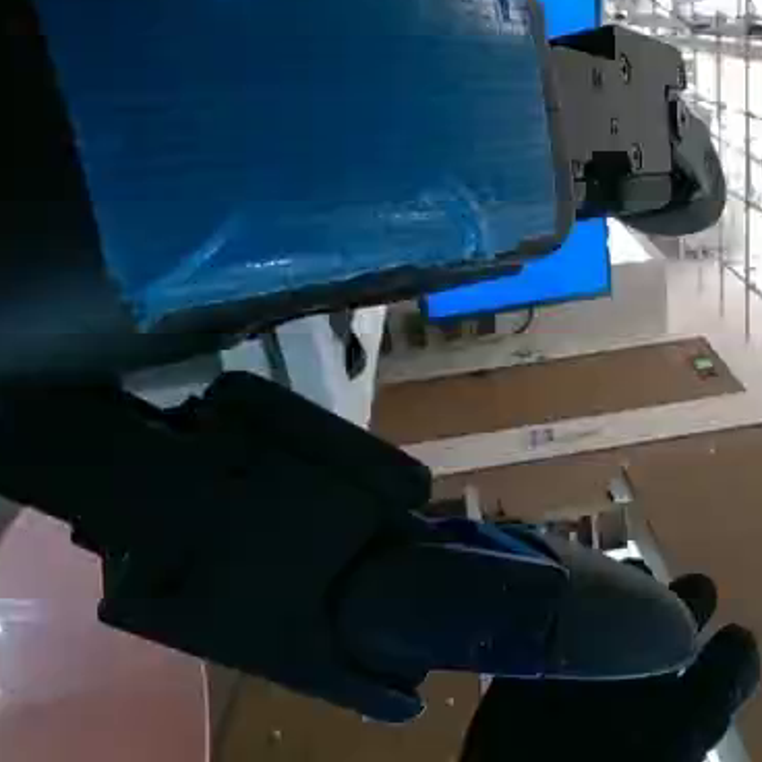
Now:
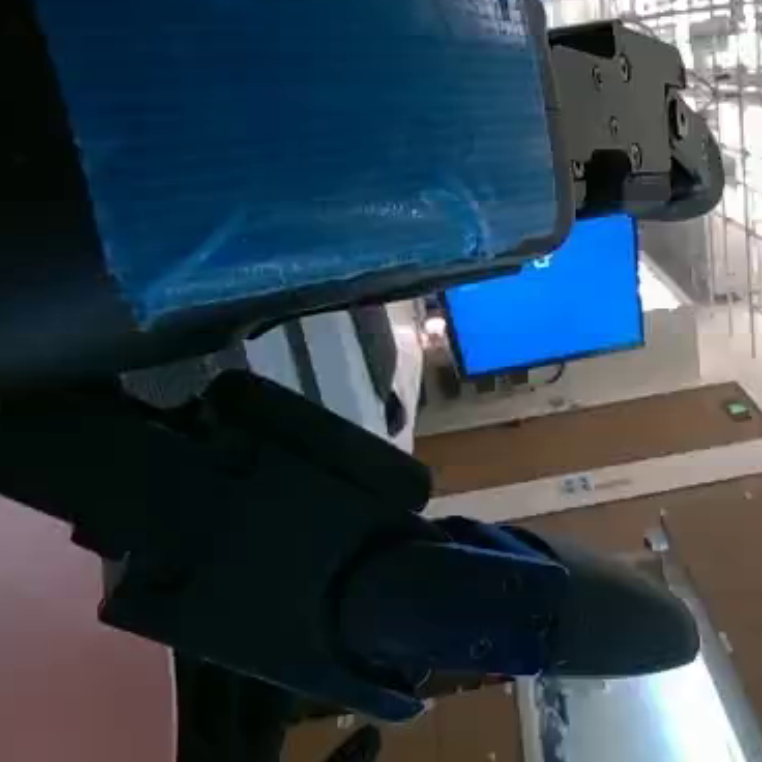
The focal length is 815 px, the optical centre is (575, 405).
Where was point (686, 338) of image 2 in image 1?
[655, 292]
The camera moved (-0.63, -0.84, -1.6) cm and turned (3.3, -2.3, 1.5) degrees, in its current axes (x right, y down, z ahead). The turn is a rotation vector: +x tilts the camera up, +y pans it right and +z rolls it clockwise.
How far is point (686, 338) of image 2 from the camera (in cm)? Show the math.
Same point in image 1: (655, 292)
Lens distortion: small
With the camera's turn undone = (655, 292) rotated by (-3.3, 2.3, -1.5) degrees = (685, 337)
Disparity in x = 685 − 686 = -1 px, too small to triangulate
Depth by eye ≈ 570.7 cm
